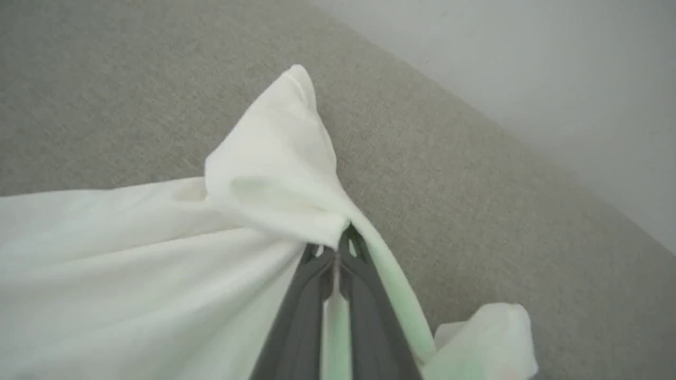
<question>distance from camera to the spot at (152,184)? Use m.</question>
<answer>around 0.148 m</answer>
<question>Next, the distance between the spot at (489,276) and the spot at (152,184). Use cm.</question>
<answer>around 23.4 cm</answer>
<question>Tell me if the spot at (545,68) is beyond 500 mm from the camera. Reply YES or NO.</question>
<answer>NO</answer>
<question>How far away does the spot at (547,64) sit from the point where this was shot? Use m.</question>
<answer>around 0.295 m</answer>
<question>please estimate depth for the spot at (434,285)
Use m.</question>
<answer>around 0.174 m</answer>
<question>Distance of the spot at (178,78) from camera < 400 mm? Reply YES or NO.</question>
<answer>YES</answer>
